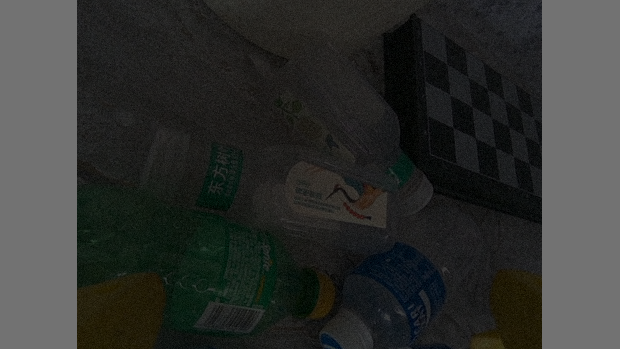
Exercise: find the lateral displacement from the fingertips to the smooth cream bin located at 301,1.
0.017 m left.
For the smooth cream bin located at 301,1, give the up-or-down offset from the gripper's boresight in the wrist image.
0.078 m up.
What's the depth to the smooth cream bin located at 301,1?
0.222 m.
